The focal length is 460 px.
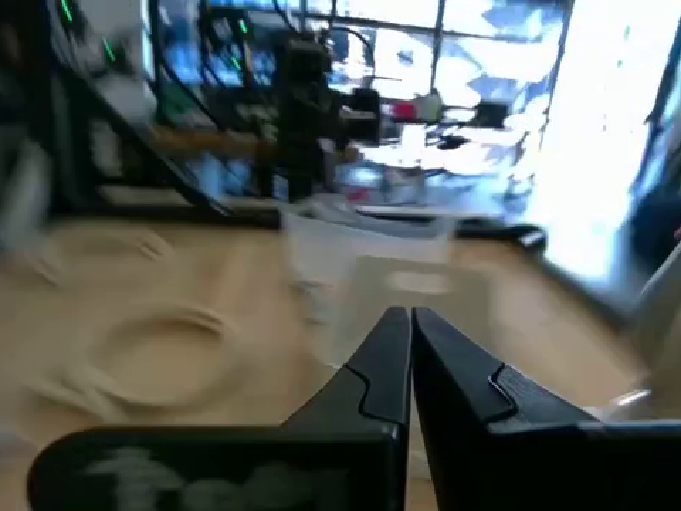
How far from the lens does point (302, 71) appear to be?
57.4 cm

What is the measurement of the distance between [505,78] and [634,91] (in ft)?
3.422

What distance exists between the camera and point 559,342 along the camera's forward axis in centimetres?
46.8

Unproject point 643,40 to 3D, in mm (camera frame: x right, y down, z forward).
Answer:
(2396, -1702, 3465)

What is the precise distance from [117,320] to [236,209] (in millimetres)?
341

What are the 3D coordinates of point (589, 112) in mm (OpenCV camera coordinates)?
(2155, -1235, 3842)

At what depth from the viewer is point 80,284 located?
51.7 centimetres

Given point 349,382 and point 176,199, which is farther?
point 176,199

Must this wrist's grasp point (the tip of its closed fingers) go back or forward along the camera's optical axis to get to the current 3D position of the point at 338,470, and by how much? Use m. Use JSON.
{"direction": "back", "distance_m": 0.072}

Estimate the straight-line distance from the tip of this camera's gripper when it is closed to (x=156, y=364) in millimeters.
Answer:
338

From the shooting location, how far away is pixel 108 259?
23.01 inches

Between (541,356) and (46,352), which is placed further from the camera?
(541,356)

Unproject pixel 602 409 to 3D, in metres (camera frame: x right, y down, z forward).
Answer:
(0.218, 0.128, 0.368)

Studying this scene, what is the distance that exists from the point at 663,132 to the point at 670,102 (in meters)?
0.224

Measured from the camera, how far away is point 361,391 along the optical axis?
6.8cm

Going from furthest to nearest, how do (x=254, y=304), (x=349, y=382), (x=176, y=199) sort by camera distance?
(x=176, y=199) > (x=254, y=304) > (x=349, y=382)

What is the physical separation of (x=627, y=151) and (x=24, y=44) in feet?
13.766

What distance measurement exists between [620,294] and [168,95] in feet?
7.076

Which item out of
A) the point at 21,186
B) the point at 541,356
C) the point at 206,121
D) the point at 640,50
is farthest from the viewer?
the point at 640,50

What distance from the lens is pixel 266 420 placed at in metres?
0.338

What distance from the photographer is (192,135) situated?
5.616ft

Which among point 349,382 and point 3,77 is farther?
point 3,77

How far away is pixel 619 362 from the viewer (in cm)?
43.9

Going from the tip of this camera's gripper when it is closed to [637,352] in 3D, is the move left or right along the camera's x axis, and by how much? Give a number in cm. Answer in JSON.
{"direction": "right", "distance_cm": 13.6}

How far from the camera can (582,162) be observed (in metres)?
3.959

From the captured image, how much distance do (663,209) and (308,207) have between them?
3231mm

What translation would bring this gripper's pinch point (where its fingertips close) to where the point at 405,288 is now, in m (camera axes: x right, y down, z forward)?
(0.043, 0.013, 0.331)
